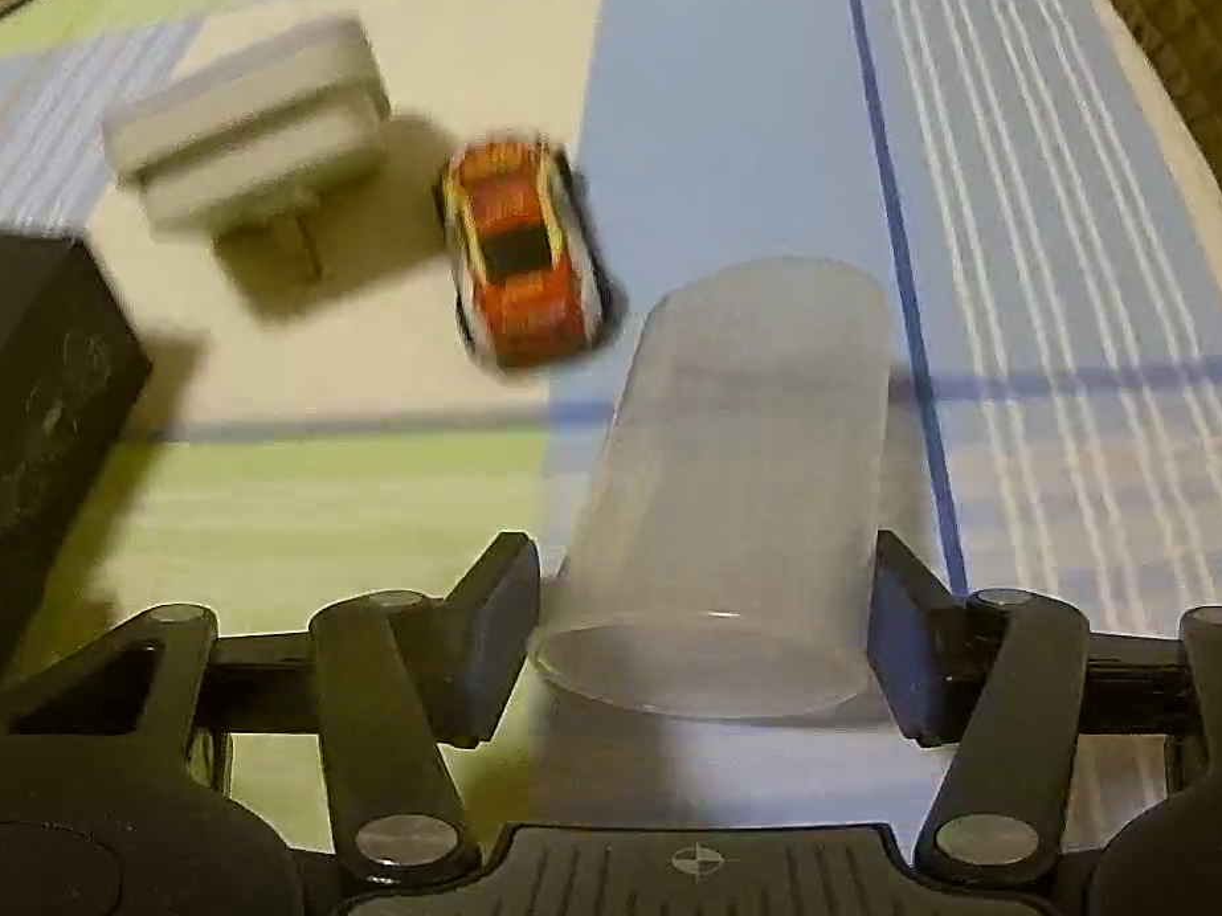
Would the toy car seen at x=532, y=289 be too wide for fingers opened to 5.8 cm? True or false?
False.
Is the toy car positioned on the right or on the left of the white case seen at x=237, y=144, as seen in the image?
Right.
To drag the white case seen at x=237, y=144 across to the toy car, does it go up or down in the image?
Down.
